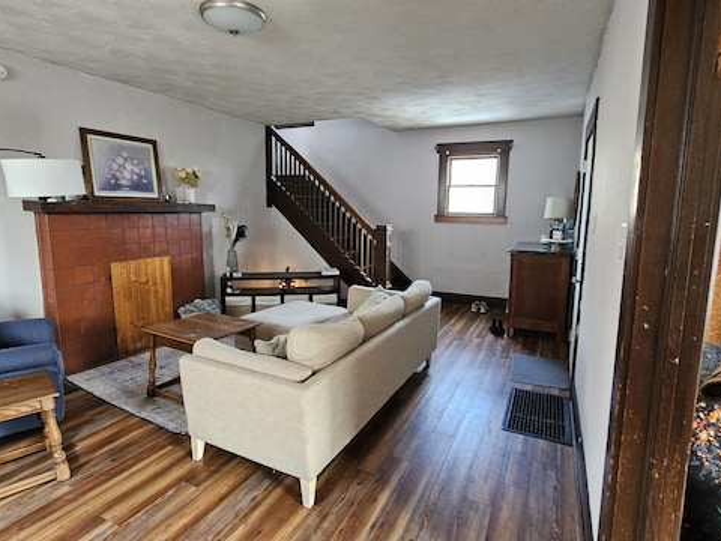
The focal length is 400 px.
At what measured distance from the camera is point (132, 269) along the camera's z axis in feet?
12.6

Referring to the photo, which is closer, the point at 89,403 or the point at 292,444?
the point at 292,444

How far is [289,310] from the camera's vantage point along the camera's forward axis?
3782 millimetres

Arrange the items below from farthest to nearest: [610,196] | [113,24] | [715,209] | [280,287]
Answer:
[280,287] → [113,24] → [610,196] → [715,209]

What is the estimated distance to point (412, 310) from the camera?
3.03 meters

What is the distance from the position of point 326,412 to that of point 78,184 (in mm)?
2246

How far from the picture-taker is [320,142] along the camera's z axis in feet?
21.3

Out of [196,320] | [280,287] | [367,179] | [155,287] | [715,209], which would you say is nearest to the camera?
[715,209]

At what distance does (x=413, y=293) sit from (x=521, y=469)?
1.33m

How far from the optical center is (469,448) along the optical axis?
2400mm

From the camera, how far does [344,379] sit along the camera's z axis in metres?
2.08

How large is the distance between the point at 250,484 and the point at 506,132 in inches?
200

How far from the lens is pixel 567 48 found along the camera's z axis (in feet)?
9.17

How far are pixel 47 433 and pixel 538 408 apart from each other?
3002mm

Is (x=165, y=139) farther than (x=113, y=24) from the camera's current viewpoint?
Yes

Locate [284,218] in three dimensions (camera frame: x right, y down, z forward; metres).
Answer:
(-1.11, -0.76, 5.85)

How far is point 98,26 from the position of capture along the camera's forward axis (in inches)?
98.7

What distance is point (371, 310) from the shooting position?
8.33 feet

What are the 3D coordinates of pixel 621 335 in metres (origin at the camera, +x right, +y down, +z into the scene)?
(0.76, 0.19, 1.18)

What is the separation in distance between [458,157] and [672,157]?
4885mm

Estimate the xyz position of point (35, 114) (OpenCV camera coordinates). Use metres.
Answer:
(-2.59, -1.24, 3.18)

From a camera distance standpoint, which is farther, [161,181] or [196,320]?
[161,181]

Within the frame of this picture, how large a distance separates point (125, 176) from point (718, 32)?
13.9 feet
